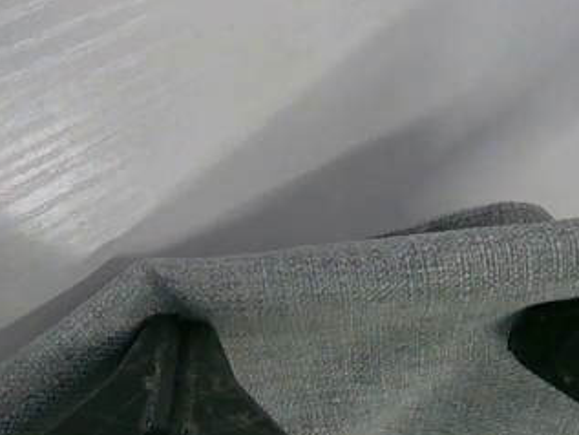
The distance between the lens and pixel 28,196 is 12 cm.
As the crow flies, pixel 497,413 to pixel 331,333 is 6 cm.
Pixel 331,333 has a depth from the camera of 15 cm.
